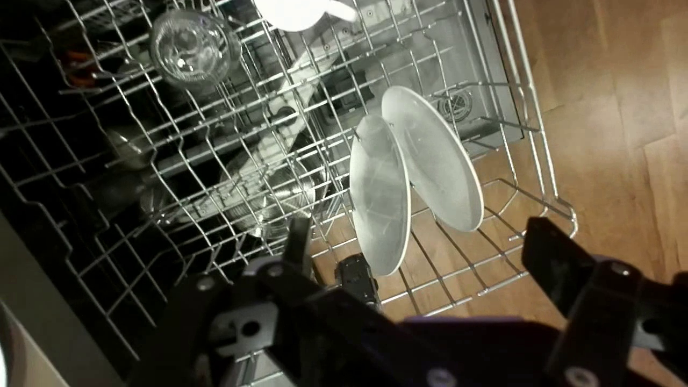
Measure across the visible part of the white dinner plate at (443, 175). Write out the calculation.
Real size ≈ 18.8 cm
Opposite edges: (398, 86), (470, 231)
Size in the image = √((470 − 398)² + (231 − 86)²) = 162 px
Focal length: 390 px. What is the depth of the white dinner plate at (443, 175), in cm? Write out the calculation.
Depth = focal length × real size ÷ size in the image = 390 × 18.8 ÷ 162 = 45.3 cm
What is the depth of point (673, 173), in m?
1.235
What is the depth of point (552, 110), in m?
1.165
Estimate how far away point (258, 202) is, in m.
0.611
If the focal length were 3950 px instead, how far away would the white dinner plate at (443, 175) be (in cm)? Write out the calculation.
Depth = focal length × real size ÷ size in the image = 3950 × 18.8 ÷ 162 = 458.4 cm
